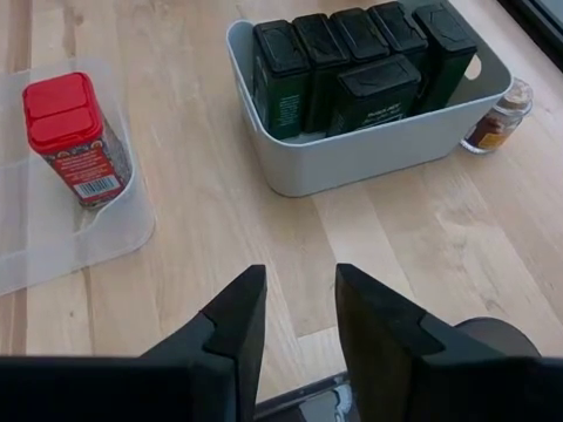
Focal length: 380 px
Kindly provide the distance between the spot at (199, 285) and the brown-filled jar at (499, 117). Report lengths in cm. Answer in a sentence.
The estimated distance from the brown-filled jar at (499, 117) to the spot at (199, 285) is 27.6 cm.

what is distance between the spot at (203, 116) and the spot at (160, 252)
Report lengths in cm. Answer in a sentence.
In the real scene, the spot at (203, 116) and the spot at (160, 252) are separated by 14.3 cm, point to point.

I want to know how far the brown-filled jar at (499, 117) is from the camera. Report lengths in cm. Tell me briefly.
The depth of the brown-filled jar at (499, 117) is 31.8 cm.

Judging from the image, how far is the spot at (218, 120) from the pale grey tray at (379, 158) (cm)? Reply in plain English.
Straight-line distance, the spot at (218, 120) to the pale grey tray at (379, 158): 15.7 cm.

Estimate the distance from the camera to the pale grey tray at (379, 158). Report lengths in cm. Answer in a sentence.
Seen from the camera, the pale grey tray at (379, 158) lies at a depth of 30.4 cm.

